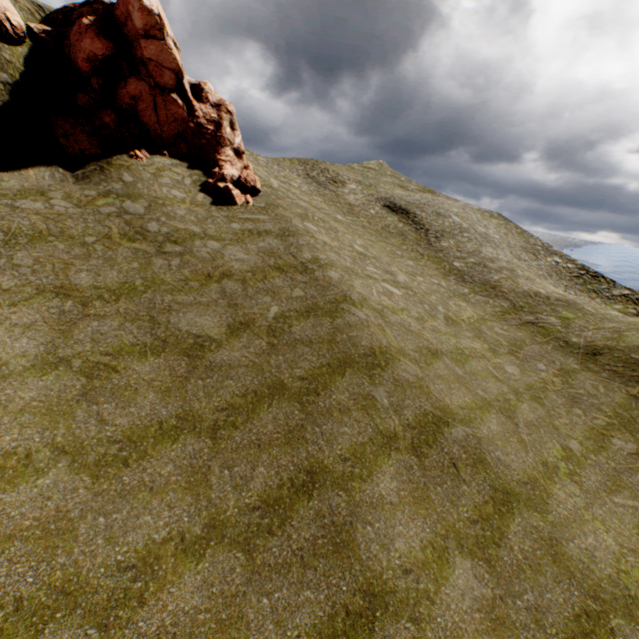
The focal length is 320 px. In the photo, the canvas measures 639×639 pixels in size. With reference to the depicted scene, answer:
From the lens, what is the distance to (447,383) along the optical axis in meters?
14.2

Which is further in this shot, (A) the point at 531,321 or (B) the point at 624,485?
(A) the point at 531,321

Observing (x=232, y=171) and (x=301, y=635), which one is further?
(x=232, y=171)

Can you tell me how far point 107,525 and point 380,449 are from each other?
775cm

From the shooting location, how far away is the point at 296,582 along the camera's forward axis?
25.4 feet

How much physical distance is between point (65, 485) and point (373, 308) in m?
13.1

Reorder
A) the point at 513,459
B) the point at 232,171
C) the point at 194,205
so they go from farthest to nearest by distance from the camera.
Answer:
the point at 232,171 > the point at 194,205 > the point at 513,459

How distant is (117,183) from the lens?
17047 mm

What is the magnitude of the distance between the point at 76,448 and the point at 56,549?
7.63 feet

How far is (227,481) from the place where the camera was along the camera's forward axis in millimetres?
9039

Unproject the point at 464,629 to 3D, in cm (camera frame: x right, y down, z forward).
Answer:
(352, 751, 774)

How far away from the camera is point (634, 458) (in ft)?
46.9

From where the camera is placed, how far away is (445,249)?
31828mm

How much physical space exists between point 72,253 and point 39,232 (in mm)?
1639

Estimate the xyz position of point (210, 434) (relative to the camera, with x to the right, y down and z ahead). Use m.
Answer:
(-3.37, 3.55, 9.84)

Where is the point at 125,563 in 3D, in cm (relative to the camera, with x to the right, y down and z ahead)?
(-439, 552, 723)

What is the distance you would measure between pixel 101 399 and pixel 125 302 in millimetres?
4242

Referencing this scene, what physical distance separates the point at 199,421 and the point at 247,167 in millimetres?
18191

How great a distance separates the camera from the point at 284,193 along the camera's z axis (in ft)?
77.9

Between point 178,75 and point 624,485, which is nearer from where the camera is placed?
point 624,485

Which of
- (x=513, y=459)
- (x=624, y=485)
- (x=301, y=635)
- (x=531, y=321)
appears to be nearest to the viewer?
(x=301, y=635)

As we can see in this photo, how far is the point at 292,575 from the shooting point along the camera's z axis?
7.84 metres

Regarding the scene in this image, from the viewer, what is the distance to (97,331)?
11.2 m
